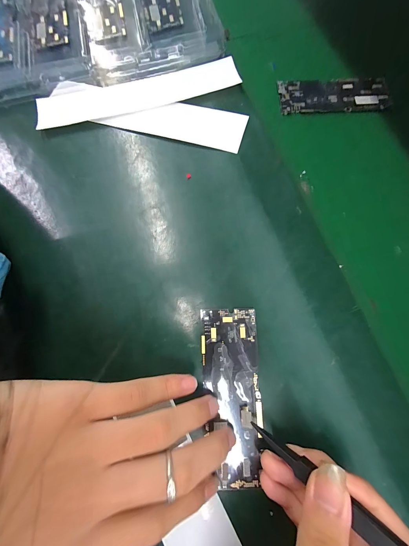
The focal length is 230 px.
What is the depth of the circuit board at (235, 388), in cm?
17.2
